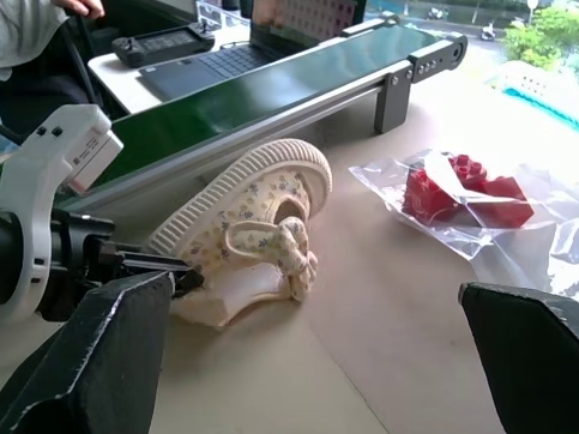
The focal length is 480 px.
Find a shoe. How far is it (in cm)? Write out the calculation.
Location: (240, 231)
Edges: (225, 170), (272, 299)
Span in the image = √((272 − 225)² + (299 − 170)²) = 137 px
True span ≈ 9.5 cm
Distance = focal length × true span / span in the image = 480 × 9.5 / 137 = 33.3 cm
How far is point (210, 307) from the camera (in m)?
0.317
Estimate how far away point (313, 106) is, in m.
0.429
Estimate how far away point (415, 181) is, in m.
0.377
